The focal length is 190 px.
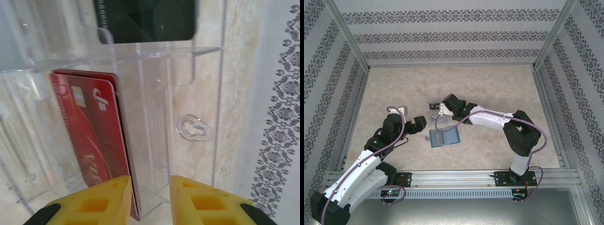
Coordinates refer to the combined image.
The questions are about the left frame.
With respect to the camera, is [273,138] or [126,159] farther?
[273,138]

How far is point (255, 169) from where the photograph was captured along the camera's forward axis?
1.639 feet

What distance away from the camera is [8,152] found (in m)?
0.122

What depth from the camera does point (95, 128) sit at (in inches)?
3.79

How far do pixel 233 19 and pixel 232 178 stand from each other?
391 millimetres

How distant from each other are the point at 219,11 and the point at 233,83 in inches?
5.37

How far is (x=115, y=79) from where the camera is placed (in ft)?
0.246

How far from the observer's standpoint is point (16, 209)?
13.4cm

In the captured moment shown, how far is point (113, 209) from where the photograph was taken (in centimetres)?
6.2

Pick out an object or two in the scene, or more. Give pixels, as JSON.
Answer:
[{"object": "clear tray", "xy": [197, 126]}]

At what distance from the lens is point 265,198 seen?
50.8 centimetres

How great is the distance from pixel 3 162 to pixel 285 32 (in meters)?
0.478

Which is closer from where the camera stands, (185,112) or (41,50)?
(41,50)

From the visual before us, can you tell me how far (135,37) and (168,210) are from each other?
285 millimetres

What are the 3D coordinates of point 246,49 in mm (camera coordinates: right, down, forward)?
(179, -120, 340)

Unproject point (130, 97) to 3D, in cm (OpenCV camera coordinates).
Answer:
(-1.9, -1.7, 18.2)

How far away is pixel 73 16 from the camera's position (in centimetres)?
12.7

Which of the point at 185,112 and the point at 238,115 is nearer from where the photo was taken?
the point at 185,112
